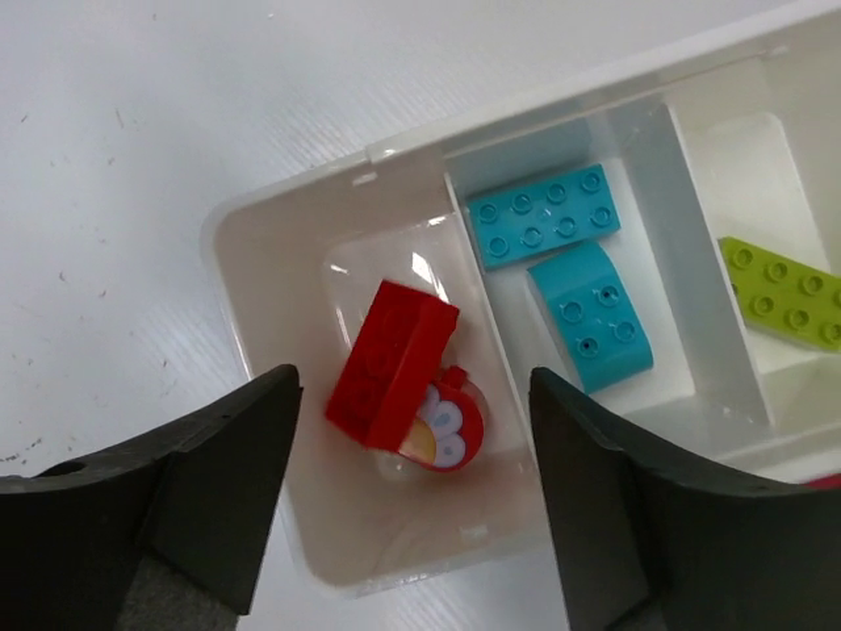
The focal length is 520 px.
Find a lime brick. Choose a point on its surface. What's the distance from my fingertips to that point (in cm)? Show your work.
Where the fingertips would meet: pixel (411, 378), depth ≈ 14.9 cm
Lime brick: pixel (790, 299), depth ≈ 22.5 cm
Forward = object depth − fingertip depth = 22.5 − 14.9 = 7.6 cm
Right of the fingertips ≈ 16.4 cm
Down from the fingertips ≈ -2.5 cm
Distance = √(forward² + right² + down²) = √(7.6² + 16.4² + (-2.5)²) = 18.2 cm
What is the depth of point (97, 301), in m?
0.28
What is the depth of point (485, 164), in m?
0.20
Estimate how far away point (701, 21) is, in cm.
25.0
